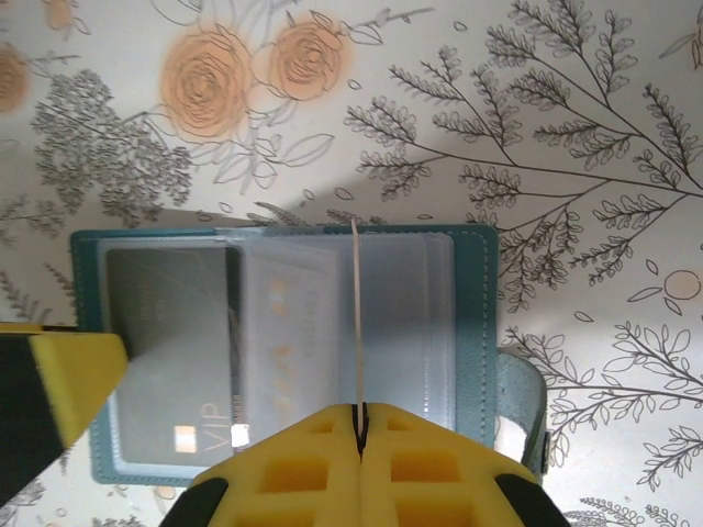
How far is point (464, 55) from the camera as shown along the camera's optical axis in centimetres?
13.4

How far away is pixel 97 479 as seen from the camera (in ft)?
0.598

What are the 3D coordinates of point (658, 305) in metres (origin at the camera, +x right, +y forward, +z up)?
(0.091, 0.126, -0.013)

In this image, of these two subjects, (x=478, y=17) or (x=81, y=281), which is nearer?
(x=478, y=17)

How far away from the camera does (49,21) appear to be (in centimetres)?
17.9

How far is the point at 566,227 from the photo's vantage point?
5.17 inches

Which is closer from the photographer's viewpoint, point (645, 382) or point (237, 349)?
point (645, 382)

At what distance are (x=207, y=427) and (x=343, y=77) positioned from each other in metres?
0.139

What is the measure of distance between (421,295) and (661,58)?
96mm

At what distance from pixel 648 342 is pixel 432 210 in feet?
0.252

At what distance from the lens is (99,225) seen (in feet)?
0.602

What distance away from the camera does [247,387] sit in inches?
6.16

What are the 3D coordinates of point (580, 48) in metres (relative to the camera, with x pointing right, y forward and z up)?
(0.066, 0.125, 0.063)

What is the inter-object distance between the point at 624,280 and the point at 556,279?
0.063 ft

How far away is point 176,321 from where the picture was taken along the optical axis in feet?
0.527

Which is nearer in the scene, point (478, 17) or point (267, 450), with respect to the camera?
point (267, 450)

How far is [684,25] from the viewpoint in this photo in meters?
0.117

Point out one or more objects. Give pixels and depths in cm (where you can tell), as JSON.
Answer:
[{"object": "dark card", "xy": [165, 362], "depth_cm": 16.3}, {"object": "thin whitish card", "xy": [357, 296]}]
